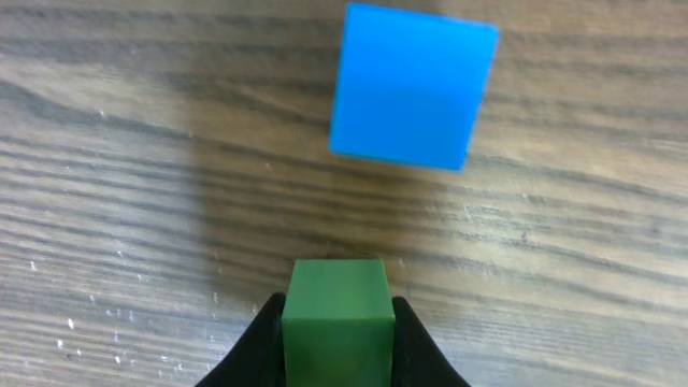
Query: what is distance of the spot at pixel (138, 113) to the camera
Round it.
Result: I'd say 9cm.
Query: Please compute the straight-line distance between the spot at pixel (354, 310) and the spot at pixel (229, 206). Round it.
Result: About 5cm apart.
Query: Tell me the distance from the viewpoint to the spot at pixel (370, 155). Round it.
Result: Roughly 7cm.
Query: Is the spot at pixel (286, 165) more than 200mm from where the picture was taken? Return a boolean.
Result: false
